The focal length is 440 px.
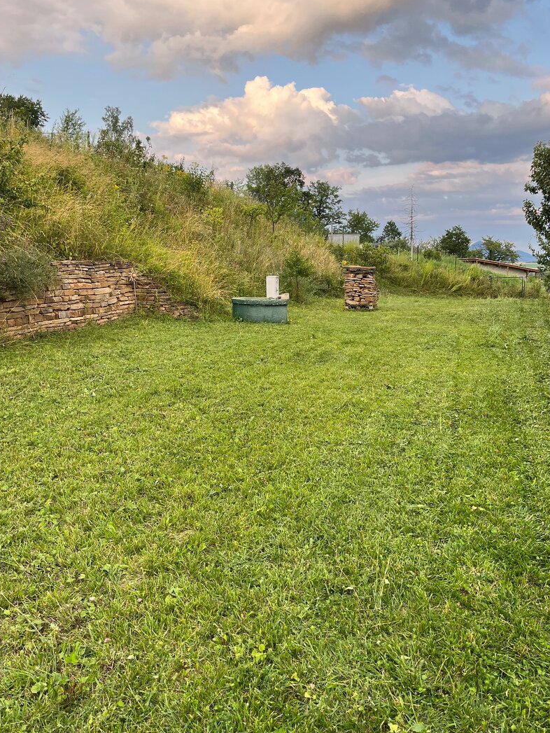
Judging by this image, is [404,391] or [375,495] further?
[404,391]

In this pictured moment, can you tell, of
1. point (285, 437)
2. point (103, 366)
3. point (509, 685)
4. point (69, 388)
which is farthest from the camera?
point (103, 366)

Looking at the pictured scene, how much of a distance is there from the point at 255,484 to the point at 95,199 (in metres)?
7.84

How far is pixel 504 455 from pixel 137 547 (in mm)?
2327

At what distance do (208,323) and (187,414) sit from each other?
459 centimetres

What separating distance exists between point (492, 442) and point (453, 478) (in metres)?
0.71

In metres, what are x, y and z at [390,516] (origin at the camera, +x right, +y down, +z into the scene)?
(0.60, 0.77, 2.25)

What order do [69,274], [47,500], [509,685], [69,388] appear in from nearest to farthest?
[509,685]
[47,500]
[69,388]
[69,274]

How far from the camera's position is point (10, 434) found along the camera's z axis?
3.20 meters

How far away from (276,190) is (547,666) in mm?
15905

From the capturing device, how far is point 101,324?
7208 mm

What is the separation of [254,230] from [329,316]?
6095 millimetres

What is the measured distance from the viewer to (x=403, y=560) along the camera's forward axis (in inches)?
76.0

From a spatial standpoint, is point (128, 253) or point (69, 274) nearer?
point (69, 274)

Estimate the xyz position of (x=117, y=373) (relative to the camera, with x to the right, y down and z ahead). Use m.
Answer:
(-1.67, 0.07, 4.74)

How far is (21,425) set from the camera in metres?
3.36

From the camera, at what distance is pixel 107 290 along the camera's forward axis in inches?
290

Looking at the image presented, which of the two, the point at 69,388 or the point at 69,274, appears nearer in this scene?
the point at 69,388

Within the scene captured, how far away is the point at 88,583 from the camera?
1834 millimetres

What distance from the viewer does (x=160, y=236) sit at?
10193mm

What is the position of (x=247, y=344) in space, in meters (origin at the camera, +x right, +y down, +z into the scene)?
(-0.40, -0.32, 6.40)

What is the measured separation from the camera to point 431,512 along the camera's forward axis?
7.43 ft

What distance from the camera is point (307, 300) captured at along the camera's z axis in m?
12.7
